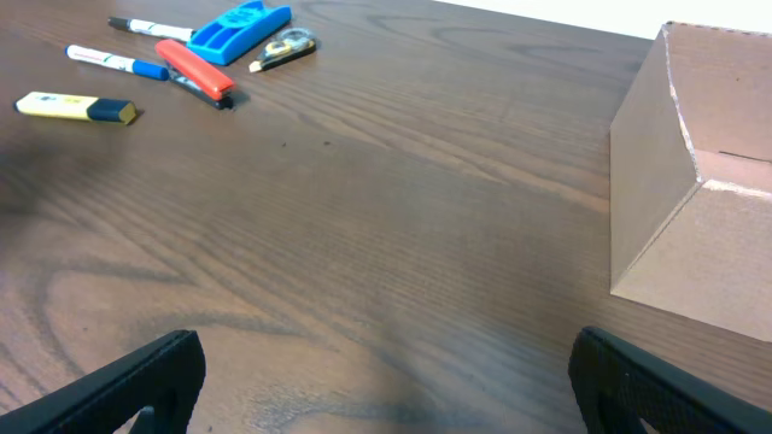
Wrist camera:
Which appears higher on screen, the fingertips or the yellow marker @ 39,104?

the yellow marker @ 39,104

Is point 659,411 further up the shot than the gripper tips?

no

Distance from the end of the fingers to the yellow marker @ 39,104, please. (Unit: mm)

443

